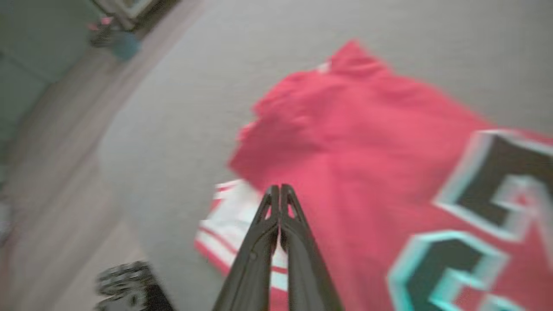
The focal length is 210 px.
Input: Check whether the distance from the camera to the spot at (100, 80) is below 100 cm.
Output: No
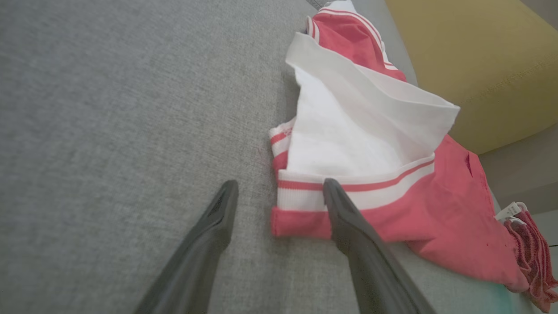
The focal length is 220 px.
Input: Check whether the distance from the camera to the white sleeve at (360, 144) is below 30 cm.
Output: Yes
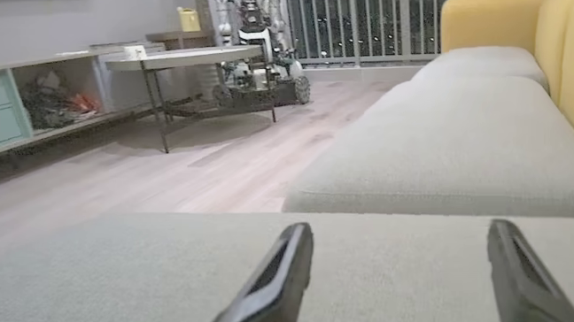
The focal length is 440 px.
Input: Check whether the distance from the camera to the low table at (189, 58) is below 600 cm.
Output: Yes
